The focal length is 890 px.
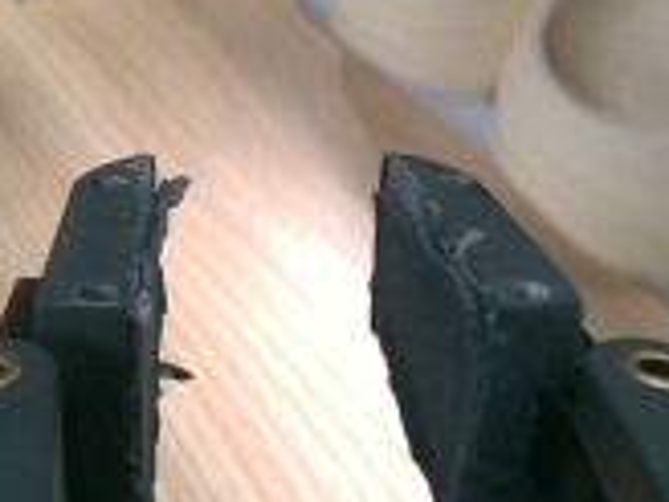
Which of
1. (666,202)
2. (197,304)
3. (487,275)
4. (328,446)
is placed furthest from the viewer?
(197,304)

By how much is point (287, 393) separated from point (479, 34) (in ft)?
0.395

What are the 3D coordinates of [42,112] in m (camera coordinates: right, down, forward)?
(-0.115, -0.055, 0.336)

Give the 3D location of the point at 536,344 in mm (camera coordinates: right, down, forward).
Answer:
(17, 8, 79)

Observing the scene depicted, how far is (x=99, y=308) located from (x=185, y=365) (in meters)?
0.204

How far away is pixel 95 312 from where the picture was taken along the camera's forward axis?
0.072 m

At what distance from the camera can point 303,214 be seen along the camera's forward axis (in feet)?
0.970

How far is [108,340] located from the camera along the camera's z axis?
7.3 cm

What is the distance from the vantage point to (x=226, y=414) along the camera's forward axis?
10.33 inches

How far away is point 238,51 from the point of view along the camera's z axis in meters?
0.340

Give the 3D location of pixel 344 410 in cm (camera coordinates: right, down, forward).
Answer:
(0.2, 4.5, 25.9)

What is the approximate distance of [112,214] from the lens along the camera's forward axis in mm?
87

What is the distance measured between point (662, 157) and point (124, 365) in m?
0.174

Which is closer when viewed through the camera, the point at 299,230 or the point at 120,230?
the point at 120,230

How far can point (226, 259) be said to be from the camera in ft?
0.952

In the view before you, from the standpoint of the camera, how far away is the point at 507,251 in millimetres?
85

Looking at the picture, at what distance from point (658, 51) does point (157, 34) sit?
0.188m

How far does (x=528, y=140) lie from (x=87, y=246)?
17.6 centimetres

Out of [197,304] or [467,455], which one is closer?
[467,455]

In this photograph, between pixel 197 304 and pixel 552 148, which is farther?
pixel 197 304

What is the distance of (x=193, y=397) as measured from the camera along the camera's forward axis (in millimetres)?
266

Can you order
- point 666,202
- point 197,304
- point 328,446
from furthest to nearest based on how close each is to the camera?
1. point 197,304
2. point 328,446
3. point 666,202
